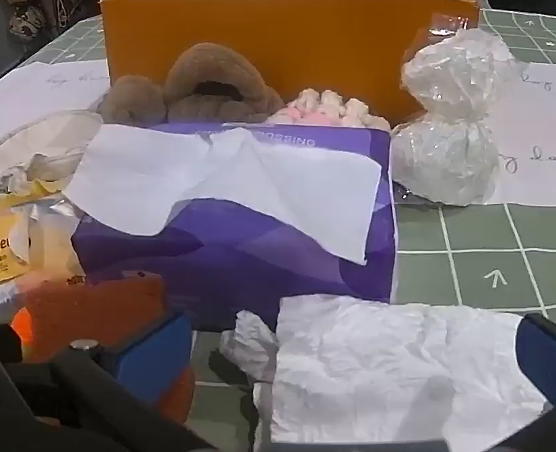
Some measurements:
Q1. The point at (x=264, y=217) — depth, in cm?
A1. about 21.4cm

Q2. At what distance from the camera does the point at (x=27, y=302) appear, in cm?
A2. about 19.6cm

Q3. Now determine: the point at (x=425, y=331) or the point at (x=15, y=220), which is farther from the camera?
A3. the point at (x=15, y=220)

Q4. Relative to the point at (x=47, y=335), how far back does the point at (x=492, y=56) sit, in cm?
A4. about 9.3cm

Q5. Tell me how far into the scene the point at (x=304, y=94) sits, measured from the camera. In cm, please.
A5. about 34.8cm

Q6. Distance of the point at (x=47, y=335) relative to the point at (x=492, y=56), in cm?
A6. about 28.7cm

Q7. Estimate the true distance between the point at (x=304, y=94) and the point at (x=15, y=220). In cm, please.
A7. about 21.3cm

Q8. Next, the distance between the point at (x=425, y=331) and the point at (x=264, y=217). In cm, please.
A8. about 8.2cm

